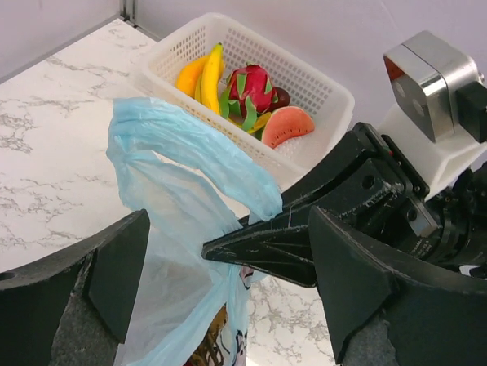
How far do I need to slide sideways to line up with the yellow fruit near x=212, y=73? 0.029 m left
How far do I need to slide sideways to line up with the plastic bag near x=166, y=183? 0.035 m left
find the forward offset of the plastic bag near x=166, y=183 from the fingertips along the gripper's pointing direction 0.035 m
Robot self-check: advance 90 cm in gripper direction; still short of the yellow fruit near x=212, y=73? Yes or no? No
